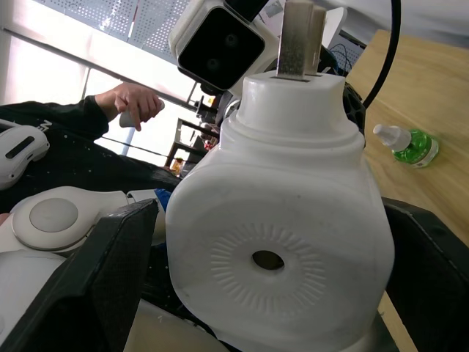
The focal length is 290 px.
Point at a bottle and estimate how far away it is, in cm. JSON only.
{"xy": [414, 148], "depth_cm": 35.5}
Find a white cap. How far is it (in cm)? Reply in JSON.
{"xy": [394, 137], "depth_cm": 34.4}
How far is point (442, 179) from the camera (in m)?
0.34
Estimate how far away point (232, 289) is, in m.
0.09
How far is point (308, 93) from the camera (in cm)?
6.5
